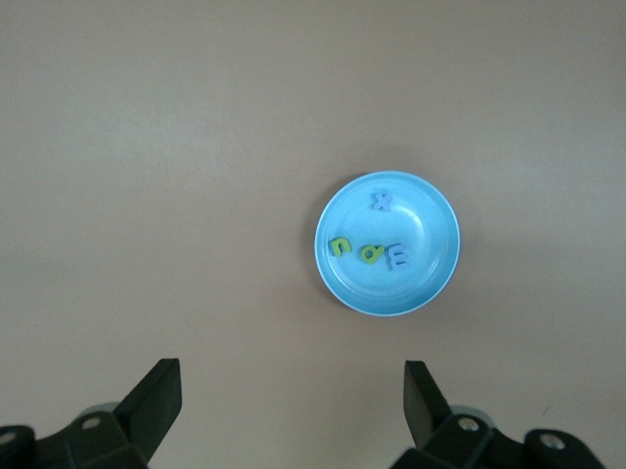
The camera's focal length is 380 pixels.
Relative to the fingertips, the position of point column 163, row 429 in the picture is lower.
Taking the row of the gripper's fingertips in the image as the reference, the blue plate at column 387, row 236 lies above it.
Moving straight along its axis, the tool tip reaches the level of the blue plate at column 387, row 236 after 37.6 cm.
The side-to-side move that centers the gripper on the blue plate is 11.1 cm to the right.
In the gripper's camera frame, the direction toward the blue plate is up.
